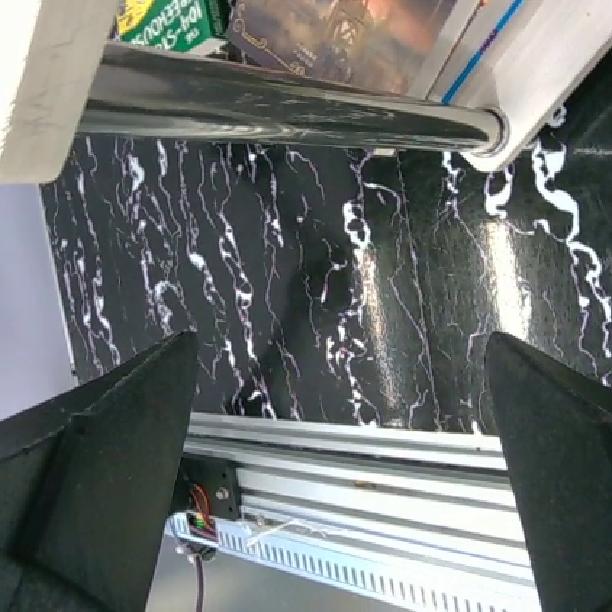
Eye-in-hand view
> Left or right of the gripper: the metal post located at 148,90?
Should be left.
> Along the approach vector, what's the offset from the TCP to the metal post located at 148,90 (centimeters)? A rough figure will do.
The metal post located at 148,90: 5 centimeters.
